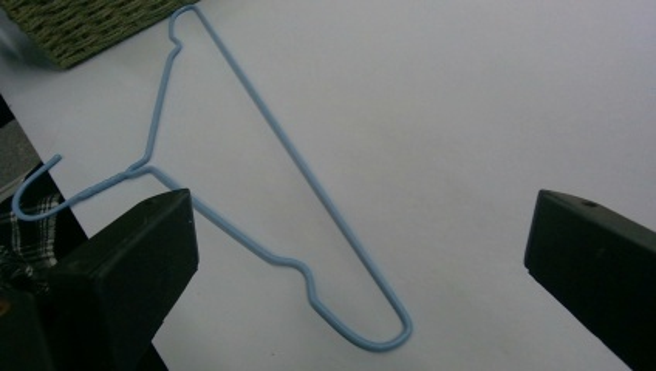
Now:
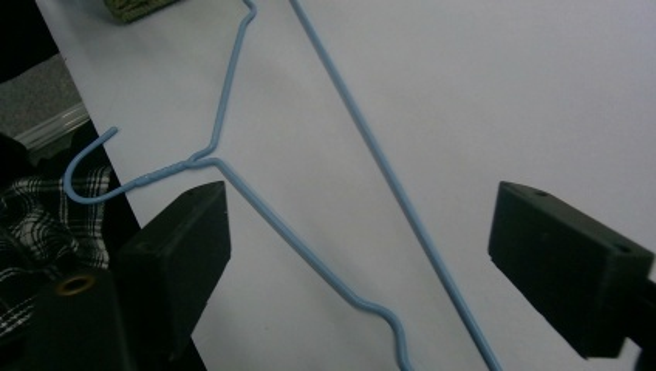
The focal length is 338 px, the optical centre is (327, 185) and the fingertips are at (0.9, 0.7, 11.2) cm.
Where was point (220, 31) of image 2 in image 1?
[150, 66]
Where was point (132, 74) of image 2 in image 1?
[73, 110]
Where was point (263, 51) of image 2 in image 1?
[189, 77]
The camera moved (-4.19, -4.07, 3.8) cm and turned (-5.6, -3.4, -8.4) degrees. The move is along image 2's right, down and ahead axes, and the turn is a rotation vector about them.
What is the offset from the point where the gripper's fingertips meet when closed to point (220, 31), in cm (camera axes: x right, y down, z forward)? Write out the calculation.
In image 1: (150, 66)
Lens distortion: small
Without the rotation = (150, 66) rotated by (5.6, 3.4, 8.4) degrees = (189, 7)
Shift in x = 189 - 220 = -31 px
Pixels from centre = 189 - 327 = -138 px
Depth = (focal length * move right - pixels from centre * move ahead) / shift = (338 * (-4.19) - (-138) * 3.8) / (-31) = (-1416.22 - (-524.4)) / (-31) = -891.82 / (-31) = 28.8 cm
Right of the camera = (x - centre x) * depth / focal length = (220 - 327) * 28.8 / 338 = -9.1 cm
Down from the camera = (y - centre y) * depth / focal length = (31 - 185) * 28.8 / 338 = -13.1 cm
Offset = (right, down, depth) - fingertips = (-9.1, -13.1, 28.8) - (0.9, 0.7, 11.2) = (-10.0, -13.8, 17.6) cm
Would closing now pinch that exact spot? no
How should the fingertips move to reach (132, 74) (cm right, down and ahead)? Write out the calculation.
In image 1: (73, 110)
Lens distortion: small
Without the rotation = (73, 110) rotated by (5.6, 3.4, 8.4) degrees = (111, 43)
Shift in y = 43 - 74 = -31 px
Pixels from centre = 43 - 185 = -142 px
Depth = (focal length * move down - pixels from centre * move ahead) / shift = (338 * (-4.07) - (-142) * 3.8) / (-31) = (-1375.66 - (-539.6)) / (-31) = -836.06 / (-31) = 27.0 cm
Right of the camera ~ -15.7 cm
Down from the camera ~ -8.9 cm
Offset = (right, down, depth) - fingertips = (-15.7, -8.9, 27.0) - (0.9, 0.7, 11.2) = (-16.6, -9.6, 15.8) cm
Would closing now pinch that exact spot? no
